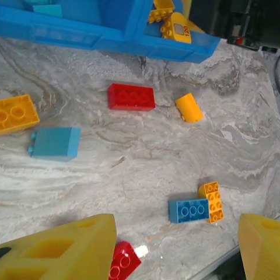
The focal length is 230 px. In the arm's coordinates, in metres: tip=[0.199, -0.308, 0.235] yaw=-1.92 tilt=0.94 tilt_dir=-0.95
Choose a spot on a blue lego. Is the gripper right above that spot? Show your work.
Blue lego: pixel (189, 210)
Spot straight below the gripper: (60, 213)
Offset right in the picture ≈ 0.171 m
Offset up in the picture ≈ 0.003 m
Picture right, in the arm's axes = (cos(yaw), sin(yaw)) = (cos(-1.92), sin(-1.92)) = (-0.342, -0.940)
Picture up, in the arm's axes = (-sin(yaw), cos(yaw)) = (0.940, -0.342)
Move = offset right × picture right + offset up × picture up = 0.171 × (-0.342, -0.940) + 0.003 × (0.940, -0.342) = (-0.056, -0.162) m
New position = tip + move = (0.199, -0.308) + (-0.056, -0.162) = (0.143, -0.470) m
Distance to move = √((-0.056)² + (-0.162)²) = 0.171 m
Lined up (within 0.02 m)? 0.171 ≥ 0.02, so no
